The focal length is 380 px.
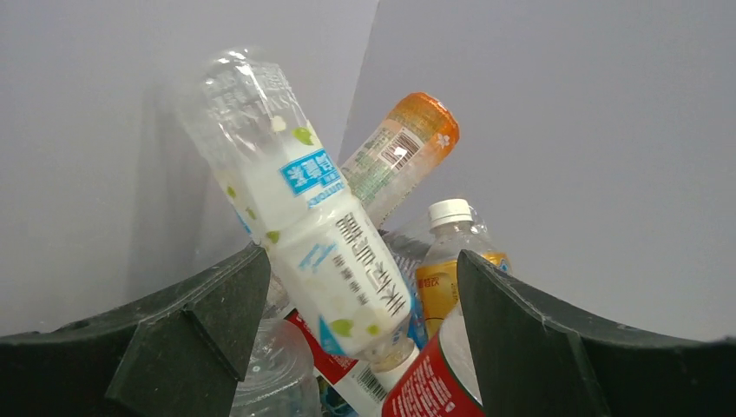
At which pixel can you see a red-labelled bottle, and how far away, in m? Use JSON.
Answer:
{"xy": [435, 382], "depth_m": 0.157}

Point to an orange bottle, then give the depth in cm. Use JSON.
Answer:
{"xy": [400, 152], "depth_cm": 31.1}

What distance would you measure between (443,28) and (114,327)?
48.6 centimetres

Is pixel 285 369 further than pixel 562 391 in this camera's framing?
Yes

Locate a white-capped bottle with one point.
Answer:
(450, 261)

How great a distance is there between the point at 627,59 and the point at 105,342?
1.660ft

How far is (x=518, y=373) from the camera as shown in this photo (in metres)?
0.083

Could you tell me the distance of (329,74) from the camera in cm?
43.3

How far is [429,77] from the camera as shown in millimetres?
491

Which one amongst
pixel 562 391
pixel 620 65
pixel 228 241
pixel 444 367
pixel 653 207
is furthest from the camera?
pixel 653 207

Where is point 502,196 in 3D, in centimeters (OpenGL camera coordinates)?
(17.9, 2.2, -52.0)

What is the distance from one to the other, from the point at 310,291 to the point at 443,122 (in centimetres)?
18.9

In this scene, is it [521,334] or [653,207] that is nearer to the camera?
[521,334]

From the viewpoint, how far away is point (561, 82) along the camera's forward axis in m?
0.436

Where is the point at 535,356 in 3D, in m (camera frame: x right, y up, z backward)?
(0.032, -0.028, -0.074)

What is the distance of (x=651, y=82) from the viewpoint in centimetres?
40.4

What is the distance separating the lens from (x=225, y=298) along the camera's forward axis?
0.354 feet

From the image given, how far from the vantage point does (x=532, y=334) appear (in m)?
0.076

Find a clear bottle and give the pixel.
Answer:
(299, 221)

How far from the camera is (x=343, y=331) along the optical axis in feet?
0.660

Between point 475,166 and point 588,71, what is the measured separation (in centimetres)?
17.1
